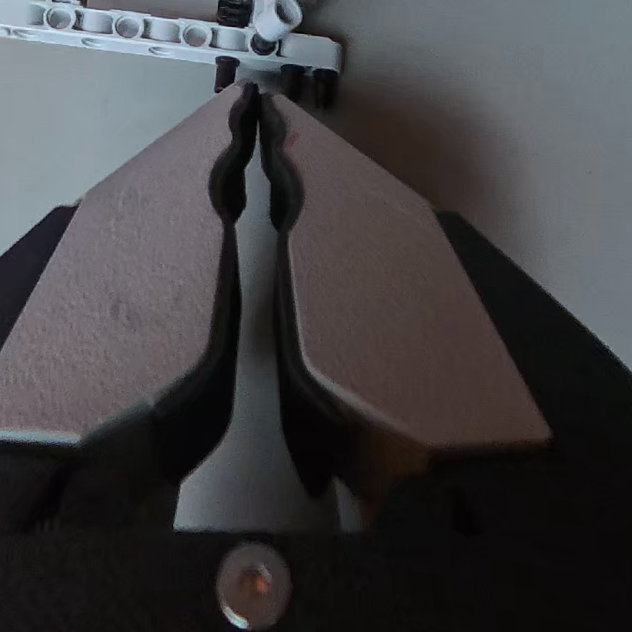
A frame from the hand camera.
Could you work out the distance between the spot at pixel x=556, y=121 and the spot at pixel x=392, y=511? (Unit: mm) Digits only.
110
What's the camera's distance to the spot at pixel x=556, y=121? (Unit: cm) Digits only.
14.2
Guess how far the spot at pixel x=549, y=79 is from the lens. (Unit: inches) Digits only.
5.6
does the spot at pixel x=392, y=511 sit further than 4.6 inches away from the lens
no
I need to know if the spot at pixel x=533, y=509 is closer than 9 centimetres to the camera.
yes
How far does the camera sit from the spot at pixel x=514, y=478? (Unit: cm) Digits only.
7.0
